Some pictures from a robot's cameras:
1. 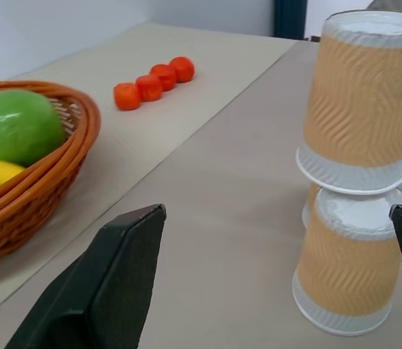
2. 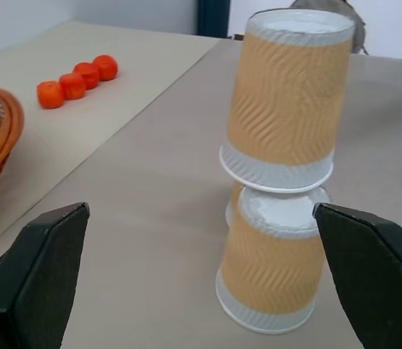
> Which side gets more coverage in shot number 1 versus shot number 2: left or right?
left
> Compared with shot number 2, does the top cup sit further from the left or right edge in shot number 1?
left
